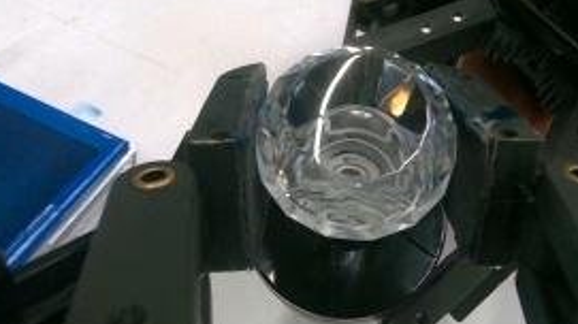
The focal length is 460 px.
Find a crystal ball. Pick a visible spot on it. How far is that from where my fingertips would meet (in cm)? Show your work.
Where the fingertips would meet: at (343, 114), depth ≈ 10.8 cm
Crystal ball: at (355, 126), depth ≈ 9.3 cm
Ahead = object depth - fingertip depth = 9.3 - 10.8 = -1.5 cm
Right of the fingertips ≈ 0.2 cm
Down from the fingertips ≈ 0.3 cm
Straight-line distance = √(ahead² + right² + down²) = √((-1.5)² + 0.2² + 0.3²) = 1.5 cm
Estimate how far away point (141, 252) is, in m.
0.06
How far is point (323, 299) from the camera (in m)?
0.12
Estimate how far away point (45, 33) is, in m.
0.23
